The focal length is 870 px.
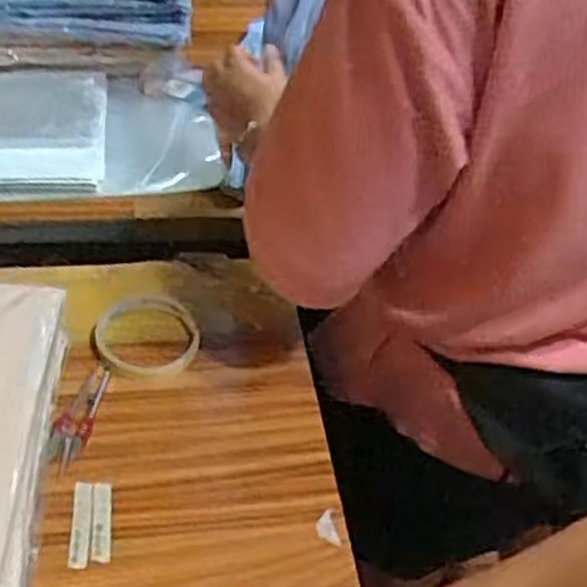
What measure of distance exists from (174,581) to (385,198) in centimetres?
28.6

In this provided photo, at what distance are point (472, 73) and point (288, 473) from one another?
32.3 cm

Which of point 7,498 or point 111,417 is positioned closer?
point 7,498

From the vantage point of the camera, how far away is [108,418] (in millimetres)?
662

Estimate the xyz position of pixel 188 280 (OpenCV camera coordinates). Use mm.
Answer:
(-93, -11, 770)

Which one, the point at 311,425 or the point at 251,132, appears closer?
the point at 311,425

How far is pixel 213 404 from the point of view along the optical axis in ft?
2.247

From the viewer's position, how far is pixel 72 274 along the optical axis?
764 millimetres

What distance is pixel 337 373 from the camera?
776mm

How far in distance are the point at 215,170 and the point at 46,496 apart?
1.253ft

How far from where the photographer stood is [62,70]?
3.077ft

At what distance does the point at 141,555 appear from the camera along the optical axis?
59.7cm

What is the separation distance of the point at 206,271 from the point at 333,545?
0.917 ft

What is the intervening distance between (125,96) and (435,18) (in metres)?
0.550

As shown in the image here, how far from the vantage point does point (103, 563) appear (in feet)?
1.928

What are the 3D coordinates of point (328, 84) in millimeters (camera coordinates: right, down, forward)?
(22, -128, 531)

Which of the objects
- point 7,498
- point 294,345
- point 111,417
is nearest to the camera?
point 7,498

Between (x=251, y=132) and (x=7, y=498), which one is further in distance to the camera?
(x=251, y=132)

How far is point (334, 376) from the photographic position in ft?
2.556

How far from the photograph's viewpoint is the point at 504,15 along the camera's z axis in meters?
0.458

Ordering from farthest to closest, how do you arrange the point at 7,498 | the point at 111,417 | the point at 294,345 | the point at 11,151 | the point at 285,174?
the point at 11,151, the point at 294,345, the point at 111,417, the point at 285,174, the point at 7,498

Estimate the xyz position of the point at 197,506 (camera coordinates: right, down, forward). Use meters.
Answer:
(-0.068, 0.151, 0.626)

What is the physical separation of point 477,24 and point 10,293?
15.32 inches
